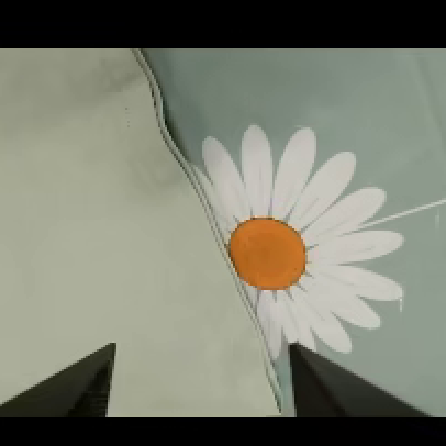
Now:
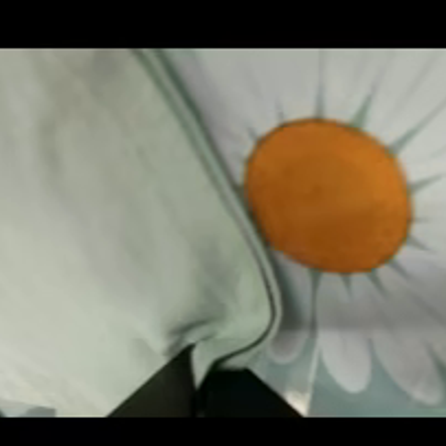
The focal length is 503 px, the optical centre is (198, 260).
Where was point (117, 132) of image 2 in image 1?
[163, 196]
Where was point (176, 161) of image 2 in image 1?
[195, 215]
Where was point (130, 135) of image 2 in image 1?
[171, 198]
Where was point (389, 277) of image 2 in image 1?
[302, 282]
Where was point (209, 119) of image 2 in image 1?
[219, 195]
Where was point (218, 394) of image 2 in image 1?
on the gripper
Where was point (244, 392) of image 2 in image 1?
on the gripper
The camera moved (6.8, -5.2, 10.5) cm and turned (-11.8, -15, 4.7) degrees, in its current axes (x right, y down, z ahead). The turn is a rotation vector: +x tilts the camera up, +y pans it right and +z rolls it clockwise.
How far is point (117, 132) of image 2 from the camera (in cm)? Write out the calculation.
Match in image 1: (163, 196)
Lens distortion: small
Corrected for the turn = (163, 196) rotated by (11.8, 15, -4.7) degrees = (288, 82)
Parallax in x = 288 - 117 = 171 px
Pixels from centre = 288 - 198 = 90 px
Depth = (focal length * move right - pixels from centre * move ahead) / parallax = (503 * 6.8 - 90 * 10.5) / 171 = (3420.4 - 945) / 171 = 2475.4 / 171 = 14.5 cm
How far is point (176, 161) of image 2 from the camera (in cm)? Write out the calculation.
Match in image 1: (195, 215)
Lens distortion: small
Corrected for the turn = (195, 215) rotated by (11.8, 15, -4.7) degrees = (324, 98)
Parallax in x = 324 - 176 = 148 px
Pixels from centre = 324 - 198 = 126 px
Depth = (focal length * move right - pixels from centre * move ahead) / parallax = (503 * 6.8 - 126 * 10.5) / 148 = (3420.4 - 1323) / 148 = 2097.4 / 148 = 14.2 cm
